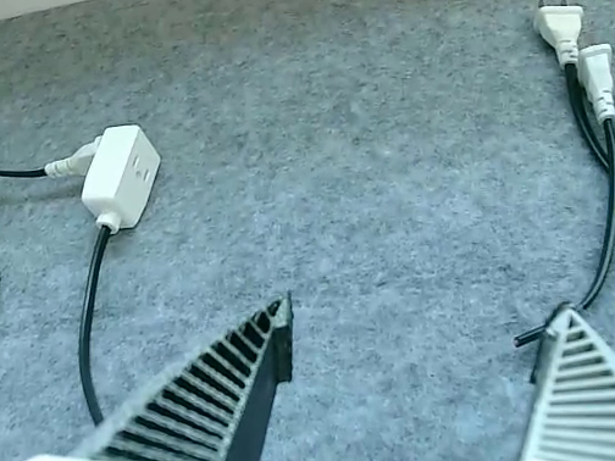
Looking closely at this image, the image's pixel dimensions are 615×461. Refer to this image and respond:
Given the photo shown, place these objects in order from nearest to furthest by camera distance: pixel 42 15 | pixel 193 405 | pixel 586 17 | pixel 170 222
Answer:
pixel 193 405 < pixel 170 222 < pixel 586 17 < pixel 42 15

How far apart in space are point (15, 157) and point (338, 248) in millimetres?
219

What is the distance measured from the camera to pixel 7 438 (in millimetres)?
228

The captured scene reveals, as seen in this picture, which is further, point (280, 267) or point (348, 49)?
point (348, 49)

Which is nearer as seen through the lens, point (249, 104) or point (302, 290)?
point (302, 290)

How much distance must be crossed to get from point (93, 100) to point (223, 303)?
0.191 m

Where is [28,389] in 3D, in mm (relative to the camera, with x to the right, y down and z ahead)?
(-120, 69, 240)

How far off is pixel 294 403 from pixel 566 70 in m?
0.215

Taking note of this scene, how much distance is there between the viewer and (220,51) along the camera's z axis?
362 mm

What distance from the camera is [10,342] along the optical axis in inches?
10.13

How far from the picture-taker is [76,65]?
0.388 meters

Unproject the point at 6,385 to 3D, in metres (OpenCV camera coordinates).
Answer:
(-0.132, 0.068, 0.244)

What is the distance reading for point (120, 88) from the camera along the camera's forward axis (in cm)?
36.1

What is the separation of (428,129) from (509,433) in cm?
15.4

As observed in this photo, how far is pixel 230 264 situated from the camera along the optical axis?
0.257 meters

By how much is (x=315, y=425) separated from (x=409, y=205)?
108 mm

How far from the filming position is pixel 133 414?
91 millimetres

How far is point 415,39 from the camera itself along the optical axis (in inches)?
12.99

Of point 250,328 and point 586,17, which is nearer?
point 250,328

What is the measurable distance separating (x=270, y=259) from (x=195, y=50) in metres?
0.185

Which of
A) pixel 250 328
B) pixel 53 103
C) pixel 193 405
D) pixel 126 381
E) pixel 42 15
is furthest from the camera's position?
pixel 42 15

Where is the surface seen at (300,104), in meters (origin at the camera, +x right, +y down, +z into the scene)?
(-0.004, -0.072, 0.315)

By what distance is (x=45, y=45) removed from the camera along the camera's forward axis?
41.2 centimetres
